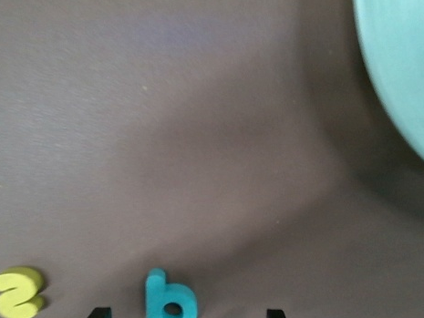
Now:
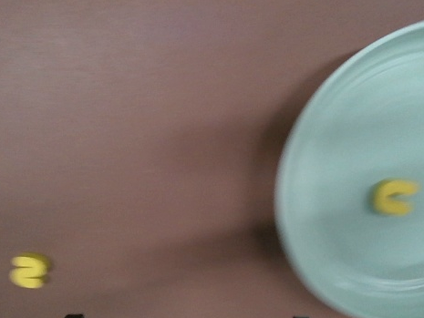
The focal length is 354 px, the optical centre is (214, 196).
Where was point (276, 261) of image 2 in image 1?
[374, 175]
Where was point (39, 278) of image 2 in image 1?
[32, 302]
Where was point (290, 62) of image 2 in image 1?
out of view
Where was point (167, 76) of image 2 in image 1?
out of view
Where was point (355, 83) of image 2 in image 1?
out of view
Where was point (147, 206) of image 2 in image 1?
[157, 146]
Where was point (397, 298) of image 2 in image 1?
out of view
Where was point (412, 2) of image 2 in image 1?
out of view
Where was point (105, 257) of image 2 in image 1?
[119, 244]
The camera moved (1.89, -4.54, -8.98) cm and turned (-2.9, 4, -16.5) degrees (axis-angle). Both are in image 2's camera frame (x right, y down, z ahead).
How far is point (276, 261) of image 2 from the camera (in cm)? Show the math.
Same point in image 1: (374, 175)
Lens distortion: small
Without the rotation = (374, 175) rotated by (2.9, -4, 16.5) degrees = (347, 200)
Shift in x = 347 - 276 = 71 px
Pixels from centre = 347 - 214 = 133 px
Depth = (focal length * move right - pixels from centre * move ahead) / shift = (354 * 1.89 - 133 * (-8.98)) / 71 = (669.06 - (-1194.34)) / 71 = 1863.4 / 71 = 26.2 cm
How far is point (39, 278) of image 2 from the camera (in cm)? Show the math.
Same point in image 1: (32, 302)
Lens distortion: small
Without the rotation = (32, 302) rotated by (2.9, -4, 16.5) degrees = (-19, 226)
Shift in x = -19 - 39 = -58 px
Pixels from centre = -19 - 214 = -233 px
Depth = (focal length * move right - pixels from centre * move ahead) / shift = (354 * 1.89 - (-233) * (-8.98)) / (-58) = (669.06 - 2092.34) / (-58) = -1423.28 / (-58) = 24.5 cm
